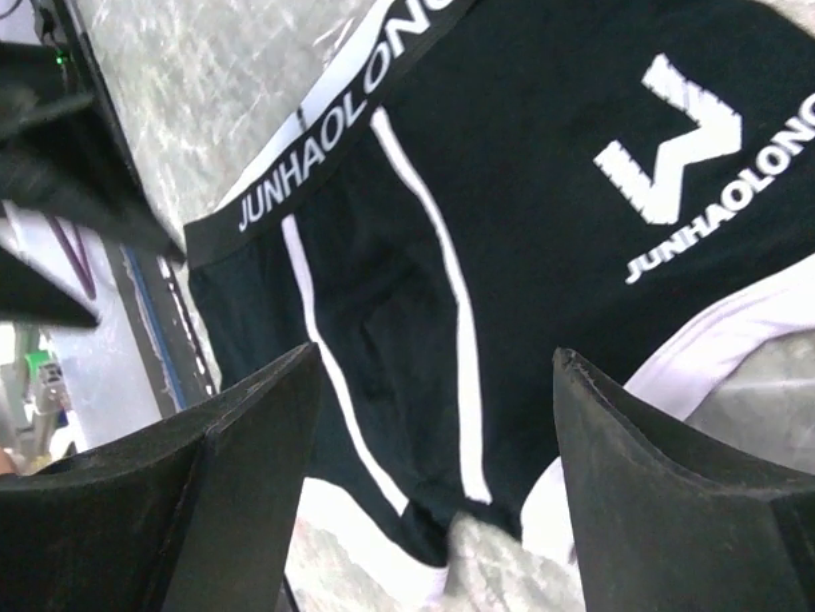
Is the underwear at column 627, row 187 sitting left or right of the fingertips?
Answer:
Right.
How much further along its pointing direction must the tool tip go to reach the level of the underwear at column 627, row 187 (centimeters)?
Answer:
3.9cm.
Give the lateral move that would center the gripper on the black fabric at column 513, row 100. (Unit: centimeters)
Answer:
Right 2.3cm.
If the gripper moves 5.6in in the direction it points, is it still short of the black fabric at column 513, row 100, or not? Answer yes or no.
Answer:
No.
